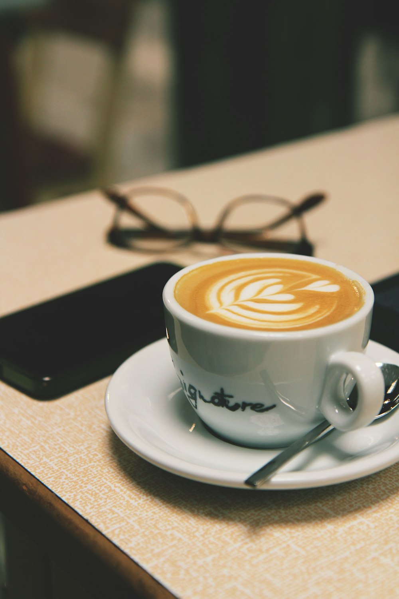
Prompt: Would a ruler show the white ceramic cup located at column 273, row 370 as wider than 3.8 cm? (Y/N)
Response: Y

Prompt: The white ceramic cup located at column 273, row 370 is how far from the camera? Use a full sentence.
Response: The camera is separated from the white ceramic cup located at column 273, row 370 by 38.5 cm.

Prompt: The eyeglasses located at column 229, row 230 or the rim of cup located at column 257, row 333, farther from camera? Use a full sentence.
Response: Seen from the camera, of the eyeglasses located at column 229, row 230 and the rim of cup located at column 257, row 333 the further one is the eyeglasses.

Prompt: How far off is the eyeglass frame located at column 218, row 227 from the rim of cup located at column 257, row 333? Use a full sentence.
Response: distance from the rim of cup located at column 257, row 333 to the eyeglass frame located at column 218, row 227 is roughly 32.9 cm

